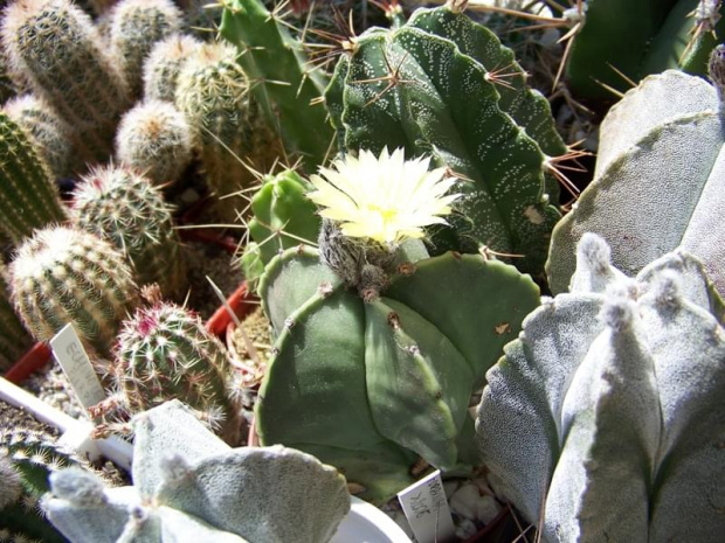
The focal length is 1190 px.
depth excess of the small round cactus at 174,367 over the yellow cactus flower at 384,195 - 6.1 cm
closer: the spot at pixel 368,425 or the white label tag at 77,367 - the spot at pixel 368,425
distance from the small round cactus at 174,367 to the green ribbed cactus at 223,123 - 11.9 cm
